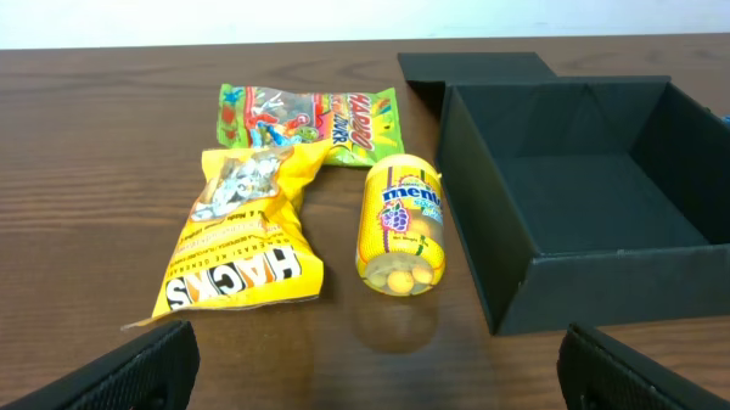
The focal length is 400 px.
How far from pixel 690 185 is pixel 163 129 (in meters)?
0.49

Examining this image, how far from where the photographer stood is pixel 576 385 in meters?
0.09

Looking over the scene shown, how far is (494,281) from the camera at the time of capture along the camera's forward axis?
0.797ft

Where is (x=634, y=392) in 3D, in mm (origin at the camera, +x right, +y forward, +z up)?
(47, 67, -33)

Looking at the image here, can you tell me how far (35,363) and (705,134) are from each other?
0.48 metres

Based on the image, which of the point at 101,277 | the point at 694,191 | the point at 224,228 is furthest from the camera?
the point at 694,191

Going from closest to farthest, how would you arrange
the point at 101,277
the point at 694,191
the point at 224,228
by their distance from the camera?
the point at 224,228, the point at 101,277, the point at 694,191

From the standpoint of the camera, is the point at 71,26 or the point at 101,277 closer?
the point at 101,277

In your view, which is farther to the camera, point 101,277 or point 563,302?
point 101,277

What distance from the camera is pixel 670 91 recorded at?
32.6 cm

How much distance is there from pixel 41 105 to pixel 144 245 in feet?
0.90

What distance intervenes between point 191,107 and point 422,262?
33.5 centimetres

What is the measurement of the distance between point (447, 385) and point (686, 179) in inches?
10.54

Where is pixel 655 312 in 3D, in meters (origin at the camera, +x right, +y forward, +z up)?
(0.182, 0.240, -0.067)

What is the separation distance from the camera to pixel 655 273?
19.9 centimetres

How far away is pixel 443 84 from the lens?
0.49 metres

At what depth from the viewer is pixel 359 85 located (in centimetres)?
48.0

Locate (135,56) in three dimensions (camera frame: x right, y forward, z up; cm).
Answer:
(-30.7, 53.1, 19.9)

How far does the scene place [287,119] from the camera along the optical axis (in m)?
0.37

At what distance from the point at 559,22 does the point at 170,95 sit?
0.57m

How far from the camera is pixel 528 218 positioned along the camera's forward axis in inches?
12.59

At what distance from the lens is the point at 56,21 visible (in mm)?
536

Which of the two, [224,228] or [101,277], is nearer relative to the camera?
[224,228]
